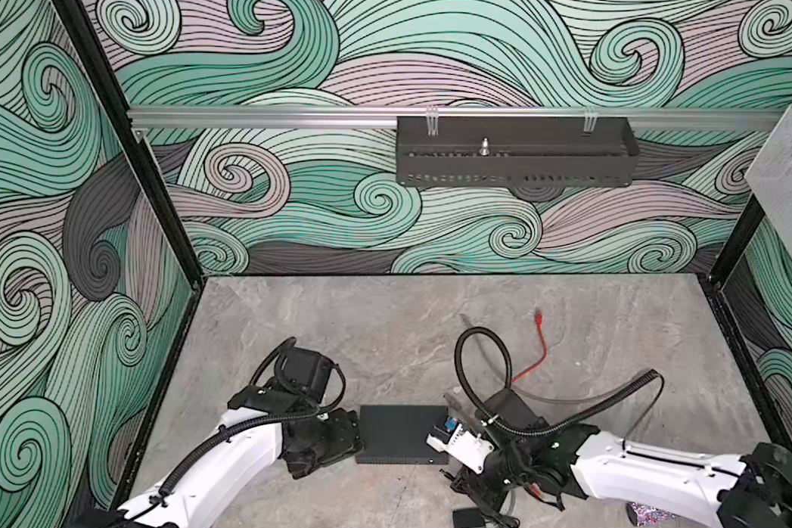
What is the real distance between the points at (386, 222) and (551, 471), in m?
0.711
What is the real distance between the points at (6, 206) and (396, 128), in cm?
57.5
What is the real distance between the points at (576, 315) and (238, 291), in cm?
74.4
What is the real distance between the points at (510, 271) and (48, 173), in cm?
89.0
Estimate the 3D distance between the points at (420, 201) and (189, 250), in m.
0.526
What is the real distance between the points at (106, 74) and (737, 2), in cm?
102.1
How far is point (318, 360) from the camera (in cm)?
72.8
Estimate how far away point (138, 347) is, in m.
1.053
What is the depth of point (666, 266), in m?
1.289
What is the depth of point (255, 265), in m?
1.284
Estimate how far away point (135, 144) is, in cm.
100.3
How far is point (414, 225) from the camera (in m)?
1.200
